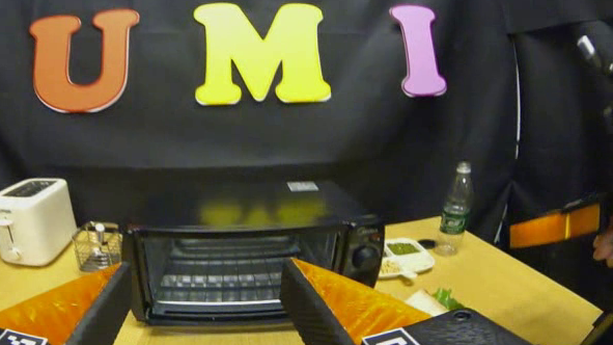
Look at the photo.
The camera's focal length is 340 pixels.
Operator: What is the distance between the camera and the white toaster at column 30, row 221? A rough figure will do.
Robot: 42 cm.
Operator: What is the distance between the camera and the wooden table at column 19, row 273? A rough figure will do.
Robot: 41 cm.
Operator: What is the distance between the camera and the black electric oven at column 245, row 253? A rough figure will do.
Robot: 57 cm.
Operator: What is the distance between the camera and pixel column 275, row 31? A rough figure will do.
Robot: 76 cm.
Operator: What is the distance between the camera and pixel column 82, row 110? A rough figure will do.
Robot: 64 cm.
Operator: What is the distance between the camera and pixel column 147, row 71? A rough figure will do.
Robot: 68 cm.
